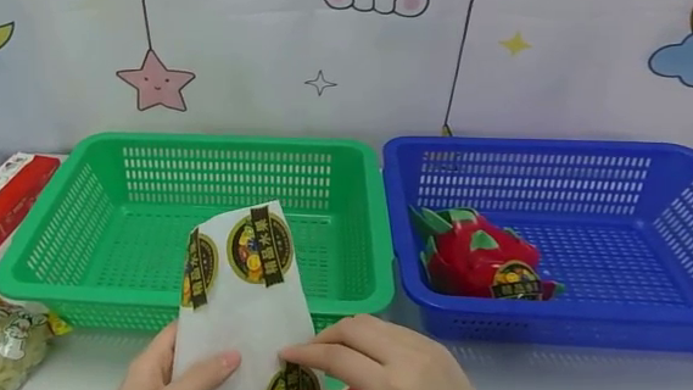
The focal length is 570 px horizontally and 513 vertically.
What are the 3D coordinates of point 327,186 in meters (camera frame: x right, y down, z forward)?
(-0.023, -0.011, 0.688)

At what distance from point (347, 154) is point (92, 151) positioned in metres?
0.292

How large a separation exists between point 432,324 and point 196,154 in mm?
325

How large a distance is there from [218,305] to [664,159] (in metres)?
0.572

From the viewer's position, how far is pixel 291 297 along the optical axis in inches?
14.68

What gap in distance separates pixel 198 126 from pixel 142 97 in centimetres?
8.7

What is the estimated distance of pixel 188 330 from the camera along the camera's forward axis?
33.9 cm

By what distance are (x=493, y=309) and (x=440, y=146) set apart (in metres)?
0.230

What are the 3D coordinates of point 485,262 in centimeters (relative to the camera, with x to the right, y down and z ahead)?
(12.0, 6.5, 54.2)

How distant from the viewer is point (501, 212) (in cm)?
72.9

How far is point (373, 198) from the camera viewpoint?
1.933 feet

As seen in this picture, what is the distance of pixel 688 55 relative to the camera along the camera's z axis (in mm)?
695

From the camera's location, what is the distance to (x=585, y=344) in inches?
23.97

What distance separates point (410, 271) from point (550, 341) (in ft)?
0.604

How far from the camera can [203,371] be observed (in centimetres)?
32.6

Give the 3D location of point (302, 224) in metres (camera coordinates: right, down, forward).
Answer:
(-0.053, 0.039, 0.692)

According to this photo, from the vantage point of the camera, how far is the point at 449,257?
0.569m

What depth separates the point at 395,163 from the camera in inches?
25.14
